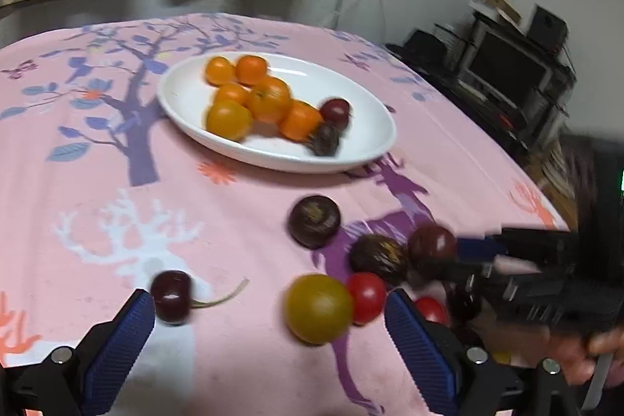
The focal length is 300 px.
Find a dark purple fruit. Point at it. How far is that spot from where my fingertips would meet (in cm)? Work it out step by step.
Where the fingertips would meet: at (268, 290), depth ≈ 13.1 cm
Dark purple fruit: at (315, 217), depth ≈ 19.8 cm
Forward = object depth - fingertip depth = 19.8 - 13.1 = 6.7 cm
Right of the fingertips ≈ 3.1 cm
Down from the fingertips ≈ -3.1 cm
Straight-line distance = √(forward² + right² + down²) = √(6.7² + 3.1² + (-3.1)²) = 8.0 cm
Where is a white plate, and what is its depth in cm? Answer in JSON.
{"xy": [184, 93], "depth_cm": 30.2}
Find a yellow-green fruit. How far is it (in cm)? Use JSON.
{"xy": [317, 305], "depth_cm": 14.6}
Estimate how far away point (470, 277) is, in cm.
14.5
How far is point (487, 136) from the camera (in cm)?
42.2
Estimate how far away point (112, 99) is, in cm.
28.8
